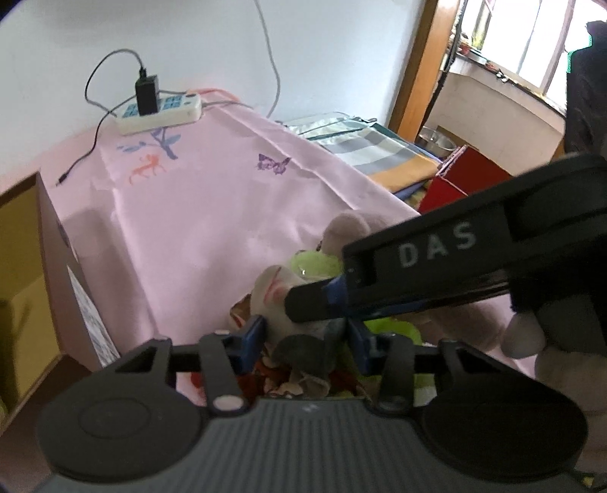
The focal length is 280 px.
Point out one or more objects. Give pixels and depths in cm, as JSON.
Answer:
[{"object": "white power strip", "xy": [159, 110], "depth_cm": 41.2}, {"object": "red box", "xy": [463, 178], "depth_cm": 62.6}, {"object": "pink sheet", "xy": [212, 212], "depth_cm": 30.2}, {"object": "small white-and-grey plush toy", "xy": [279, 288], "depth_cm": 15.3}]

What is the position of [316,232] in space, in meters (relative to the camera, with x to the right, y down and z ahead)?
(0.003, -0.021, 0.305)

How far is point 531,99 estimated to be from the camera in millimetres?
1475

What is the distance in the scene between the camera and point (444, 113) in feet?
6.86

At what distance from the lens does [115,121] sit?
428mm

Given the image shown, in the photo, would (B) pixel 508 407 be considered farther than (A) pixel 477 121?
No

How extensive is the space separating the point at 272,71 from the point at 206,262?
655 mm

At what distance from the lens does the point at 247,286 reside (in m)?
0.25

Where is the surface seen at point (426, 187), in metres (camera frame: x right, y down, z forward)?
(0.262, -0.150, 0.608)

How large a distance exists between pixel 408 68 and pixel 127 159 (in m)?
1.27

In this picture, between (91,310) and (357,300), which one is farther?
(91,310)

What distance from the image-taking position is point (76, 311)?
0.12 meters

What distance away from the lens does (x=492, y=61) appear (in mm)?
1542

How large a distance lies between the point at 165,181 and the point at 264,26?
526 mm

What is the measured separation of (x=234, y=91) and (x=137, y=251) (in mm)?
564

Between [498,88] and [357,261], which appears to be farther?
[498,88]

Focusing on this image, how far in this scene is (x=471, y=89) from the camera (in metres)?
1.78

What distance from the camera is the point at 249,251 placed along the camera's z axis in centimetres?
27.2
